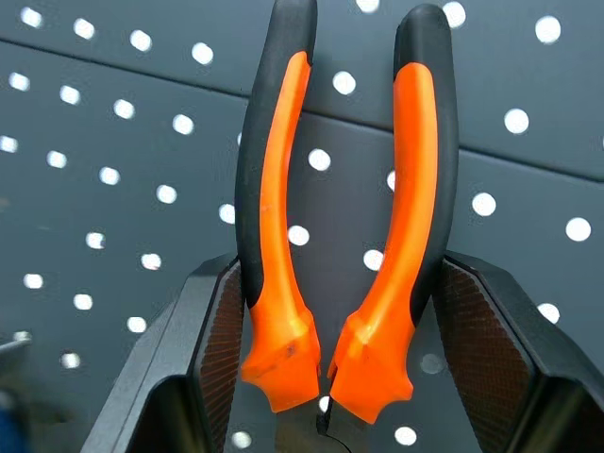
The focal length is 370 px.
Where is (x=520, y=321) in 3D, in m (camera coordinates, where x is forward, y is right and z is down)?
(0.065, 0.040, 0.017)

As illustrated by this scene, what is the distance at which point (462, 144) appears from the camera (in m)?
0.107

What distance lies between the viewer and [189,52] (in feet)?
0.386

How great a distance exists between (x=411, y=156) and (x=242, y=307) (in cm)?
5.4

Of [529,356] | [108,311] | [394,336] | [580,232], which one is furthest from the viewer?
[108,311]

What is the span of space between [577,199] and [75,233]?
157 millimetres

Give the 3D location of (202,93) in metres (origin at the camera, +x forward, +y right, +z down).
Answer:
(0.118, -0.030, -0.042)

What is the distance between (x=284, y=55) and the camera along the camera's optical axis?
0.088 m

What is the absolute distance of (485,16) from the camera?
0.104m

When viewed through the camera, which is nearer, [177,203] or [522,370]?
[522,370]

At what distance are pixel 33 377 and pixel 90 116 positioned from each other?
0.312 ft

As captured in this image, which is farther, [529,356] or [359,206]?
[359,206]

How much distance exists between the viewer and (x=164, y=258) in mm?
122

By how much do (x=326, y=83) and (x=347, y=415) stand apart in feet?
0.312

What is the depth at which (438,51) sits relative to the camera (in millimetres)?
87

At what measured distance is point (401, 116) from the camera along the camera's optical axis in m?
0.091

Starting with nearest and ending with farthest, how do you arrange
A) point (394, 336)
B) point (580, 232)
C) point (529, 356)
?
1. point (529, 356)
2. point (394, 336)
3. point (580, 232)

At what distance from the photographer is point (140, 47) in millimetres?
120

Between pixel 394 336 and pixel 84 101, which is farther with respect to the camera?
pixel 84 101

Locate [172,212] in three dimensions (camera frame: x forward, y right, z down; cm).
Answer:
(12.1, -4.1, -0.4)

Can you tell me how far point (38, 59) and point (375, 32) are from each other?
113 mm

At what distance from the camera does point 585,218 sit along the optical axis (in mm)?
104
